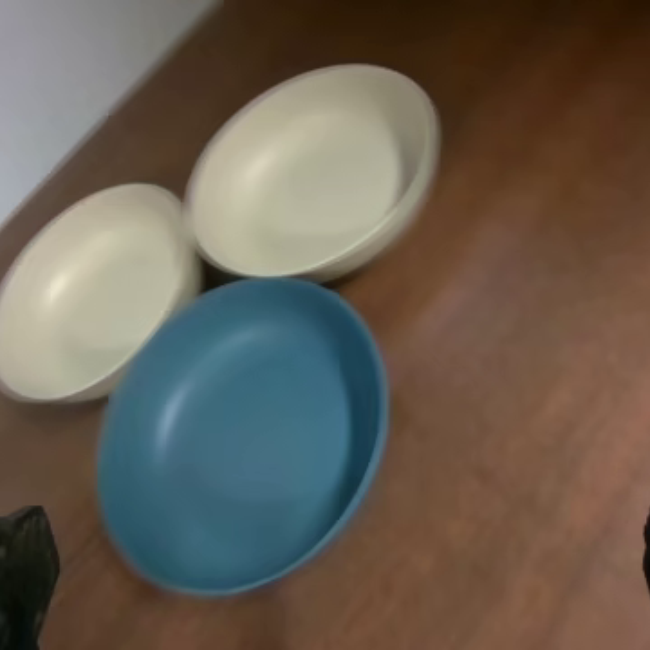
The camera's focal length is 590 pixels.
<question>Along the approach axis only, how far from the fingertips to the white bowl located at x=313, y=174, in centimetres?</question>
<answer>43 cm</answer>
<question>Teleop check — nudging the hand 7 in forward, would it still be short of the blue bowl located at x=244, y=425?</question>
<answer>Yes</answer>
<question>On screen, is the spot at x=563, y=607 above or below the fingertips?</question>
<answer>Below</answer>
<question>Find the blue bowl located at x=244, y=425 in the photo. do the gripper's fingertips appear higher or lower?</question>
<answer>Lower</answer>
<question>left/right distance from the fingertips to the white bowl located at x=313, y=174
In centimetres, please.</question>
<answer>2 cm left</answer>
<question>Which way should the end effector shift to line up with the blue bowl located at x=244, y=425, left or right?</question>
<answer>Left</answer>
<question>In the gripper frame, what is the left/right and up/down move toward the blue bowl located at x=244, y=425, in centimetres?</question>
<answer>6 cm left, then 16 cm down</answer>
